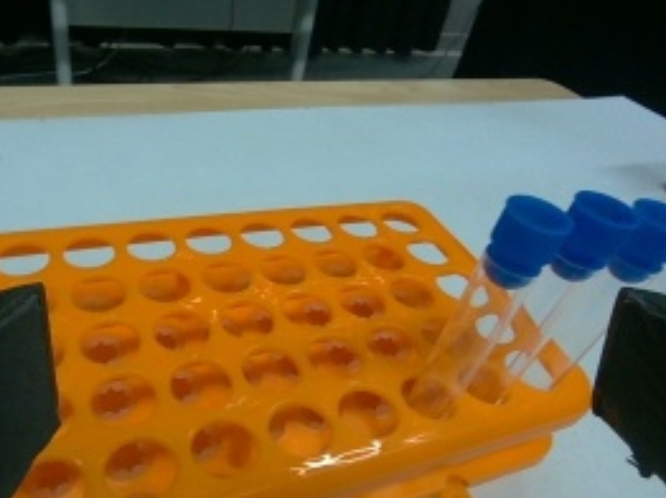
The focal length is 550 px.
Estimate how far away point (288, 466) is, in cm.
14.9
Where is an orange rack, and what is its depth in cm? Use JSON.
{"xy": [247, 323], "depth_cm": 19.1}
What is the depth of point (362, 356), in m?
0.183
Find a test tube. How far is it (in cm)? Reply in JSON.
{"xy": [532, 227], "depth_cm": 12.6}
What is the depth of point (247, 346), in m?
0.178
